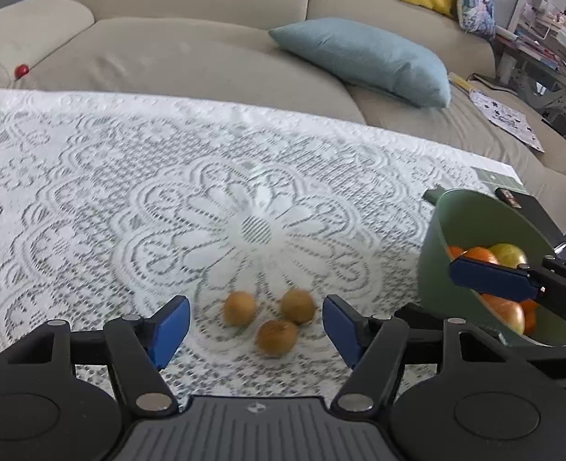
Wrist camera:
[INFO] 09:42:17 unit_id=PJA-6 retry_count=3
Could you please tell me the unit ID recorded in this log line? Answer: The unit ID recorded is PJA-6.
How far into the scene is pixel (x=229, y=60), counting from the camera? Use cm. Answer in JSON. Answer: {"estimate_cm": 64.8}
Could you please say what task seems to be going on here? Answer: Picking up small brown balls
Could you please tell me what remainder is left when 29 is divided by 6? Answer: The remainder is 5 when 29 is divided by 6.
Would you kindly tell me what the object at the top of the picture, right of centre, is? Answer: A blue cushion
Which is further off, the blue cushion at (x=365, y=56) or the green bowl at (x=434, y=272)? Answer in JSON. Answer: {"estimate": "blue cushion"}
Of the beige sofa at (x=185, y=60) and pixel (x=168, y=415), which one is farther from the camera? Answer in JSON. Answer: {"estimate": "beige sofa at (x=185, y=60)"}
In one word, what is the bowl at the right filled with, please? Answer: Fruit
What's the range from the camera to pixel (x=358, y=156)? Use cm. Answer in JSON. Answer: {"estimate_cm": 48.8}
